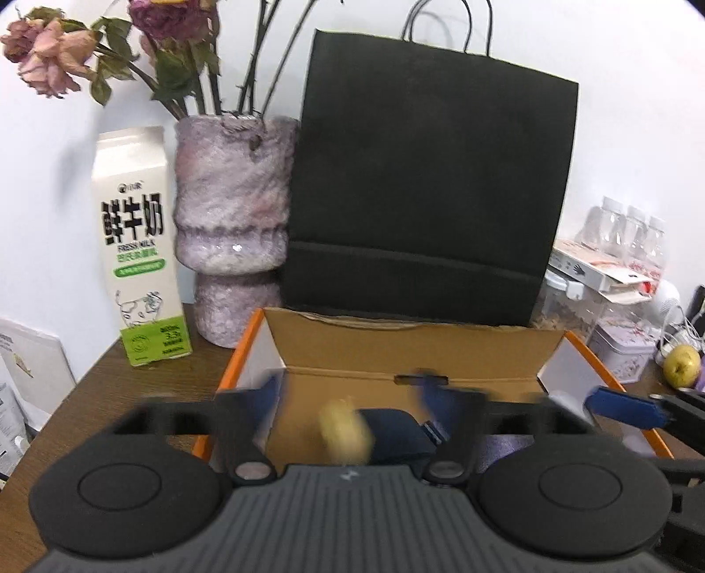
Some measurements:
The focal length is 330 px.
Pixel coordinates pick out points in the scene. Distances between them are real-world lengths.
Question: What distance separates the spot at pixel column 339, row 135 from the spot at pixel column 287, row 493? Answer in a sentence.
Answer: The spot at pixel column 339, row 135 and the spot at pixel column 287, row 493 are 26.5 cm apart.

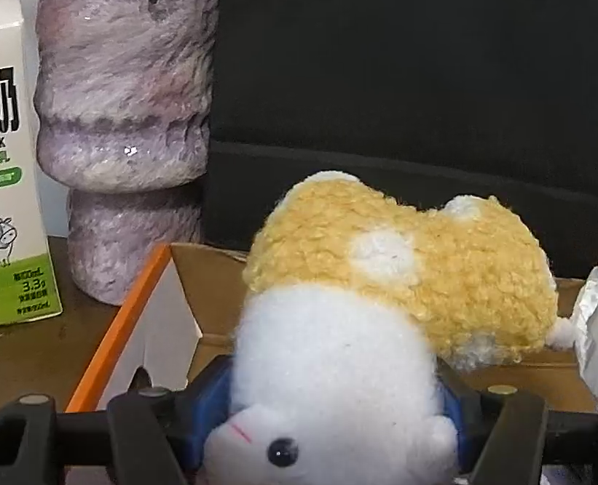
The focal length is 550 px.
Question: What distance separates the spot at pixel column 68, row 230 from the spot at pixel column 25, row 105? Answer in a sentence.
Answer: The spot at pixel column 68, row 230 and the spot at pixel column 25, row 105 are 11.5 cm apart.

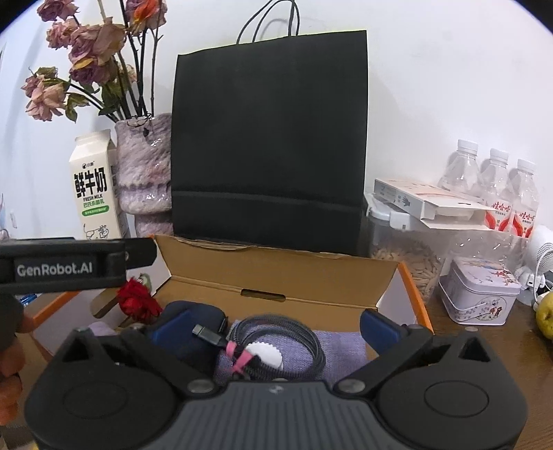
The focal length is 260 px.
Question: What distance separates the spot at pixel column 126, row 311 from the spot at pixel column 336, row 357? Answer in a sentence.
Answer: The spot at pixel column 126, row 311 and the spot at pixel column 336, row 357 are 22.2 cm apart.

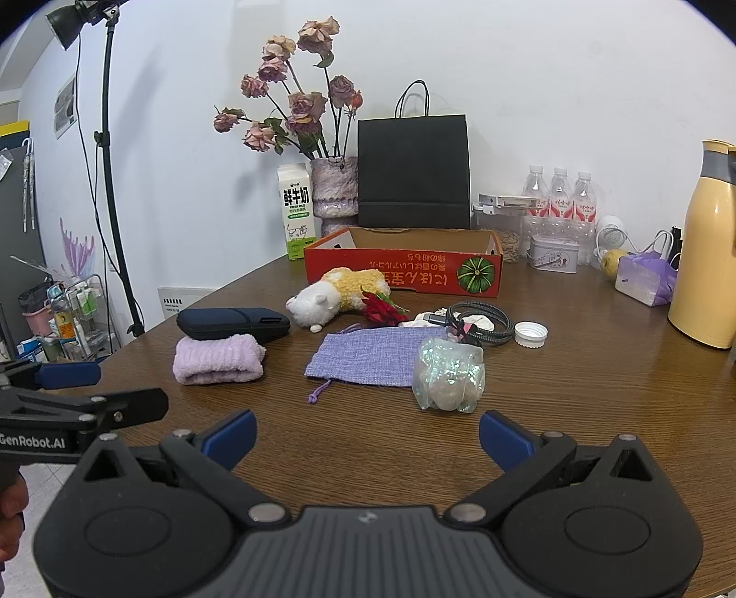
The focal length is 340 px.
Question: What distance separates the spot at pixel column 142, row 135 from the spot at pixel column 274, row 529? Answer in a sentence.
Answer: The spot at pixel column 142, row 135 and the spot at pixel column 274, row 529 are 150.6 cm apart.

